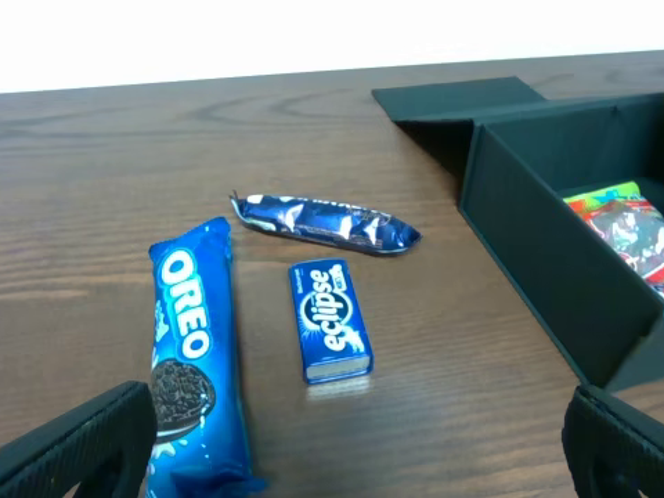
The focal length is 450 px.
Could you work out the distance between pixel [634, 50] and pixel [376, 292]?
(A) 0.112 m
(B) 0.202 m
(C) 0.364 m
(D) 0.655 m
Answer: (D) 0.655 m
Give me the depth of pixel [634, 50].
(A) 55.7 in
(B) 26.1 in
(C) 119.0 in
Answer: (B) 26.1 in
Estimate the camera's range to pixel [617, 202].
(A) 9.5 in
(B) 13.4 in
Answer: (B) 13.4 in
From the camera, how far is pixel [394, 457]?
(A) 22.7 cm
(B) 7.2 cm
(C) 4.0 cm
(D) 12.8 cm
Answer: (A) 22.7 cm
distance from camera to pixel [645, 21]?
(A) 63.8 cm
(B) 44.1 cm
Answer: (A) 63.8 cm
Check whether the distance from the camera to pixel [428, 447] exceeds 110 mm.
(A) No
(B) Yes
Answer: (B) Yes
